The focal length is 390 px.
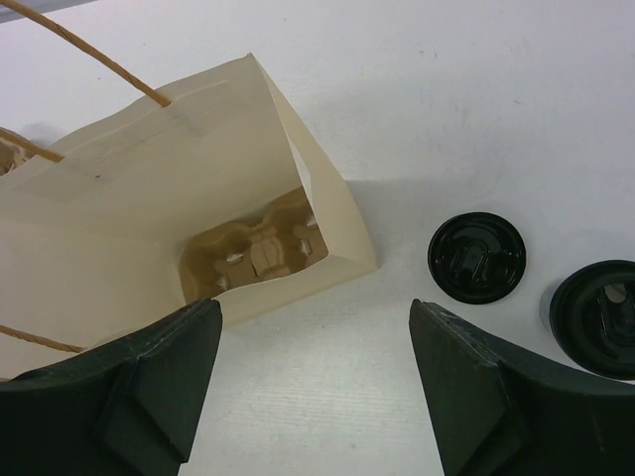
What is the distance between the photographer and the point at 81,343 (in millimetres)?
296

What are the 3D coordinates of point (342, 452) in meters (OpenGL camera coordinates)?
(0.030, -0.235, -0.421)

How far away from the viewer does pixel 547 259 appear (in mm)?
390

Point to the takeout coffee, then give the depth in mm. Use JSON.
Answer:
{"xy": [600, 317], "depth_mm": 283}

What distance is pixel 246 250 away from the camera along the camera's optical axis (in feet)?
1.400

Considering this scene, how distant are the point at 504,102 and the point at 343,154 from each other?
0.180m

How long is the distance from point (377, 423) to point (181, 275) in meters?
0.269

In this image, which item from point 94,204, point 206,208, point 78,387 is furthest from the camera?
point 206,208

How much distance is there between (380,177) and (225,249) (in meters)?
0.191

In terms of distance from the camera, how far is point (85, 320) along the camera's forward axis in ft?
0.996

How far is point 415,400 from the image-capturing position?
408 millimetres

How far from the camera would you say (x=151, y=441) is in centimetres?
8.7

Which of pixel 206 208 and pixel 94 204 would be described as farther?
pixel 206 208

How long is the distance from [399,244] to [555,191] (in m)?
0.165

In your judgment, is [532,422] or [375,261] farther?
[375,261]

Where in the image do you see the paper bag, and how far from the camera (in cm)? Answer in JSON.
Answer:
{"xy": [149, 188], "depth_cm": 29.7}

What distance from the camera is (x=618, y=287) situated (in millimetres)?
282

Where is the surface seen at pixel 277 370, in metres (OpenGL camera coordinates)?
(-0.044, -0.154, -0.449)

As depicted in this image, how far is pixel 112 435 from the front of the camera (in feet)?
0.232
